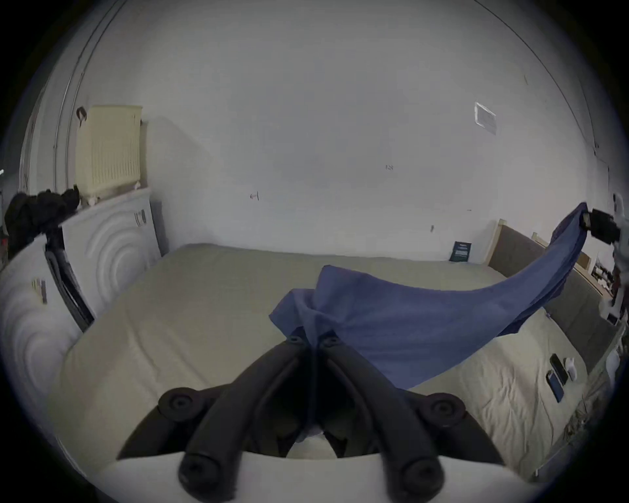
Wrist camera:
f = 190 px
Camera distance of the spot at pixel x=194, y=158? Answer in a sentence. The range from the camera to the spot at pixel x=194, y=158 is 74.6 cm.
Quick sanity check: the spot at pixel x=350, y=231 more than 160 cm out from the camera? no
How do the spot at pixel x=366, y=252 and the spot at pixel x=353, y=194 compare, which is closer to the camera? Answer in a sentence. Between the spot at pixel x=353, y=194 and the spot at pixel x=366, y=252, the nearer to the camera turns out to be the spot at pixel x=353, y=194.
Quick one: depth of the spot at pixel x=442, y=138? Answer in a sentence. The distance from the camera to the spot at pixel x=442, y=138 comes out to 70.7 cm.
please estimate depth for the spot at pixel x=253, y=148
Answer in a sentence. The distance between the lens and the spot at pixel x=253, y=148 is 74.7 cm.
